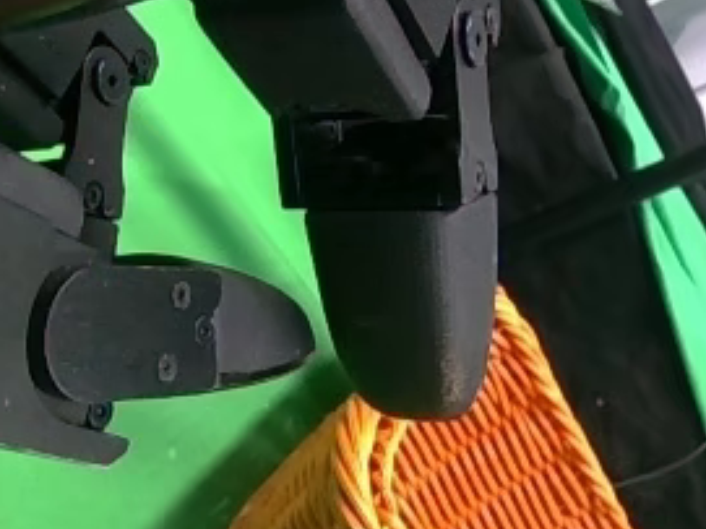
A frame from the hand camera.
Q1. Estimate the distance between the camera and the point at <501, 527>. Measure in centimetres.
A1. 43.9 centimetres

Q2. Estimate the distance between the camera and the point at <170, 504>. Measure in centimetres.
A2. 32.8 centimetres

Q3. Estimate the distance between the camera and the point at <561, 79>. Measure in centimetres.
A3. 78.5 centimetres

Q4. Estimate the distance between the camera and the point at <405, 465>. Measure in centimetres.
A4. 43.8 centimetres

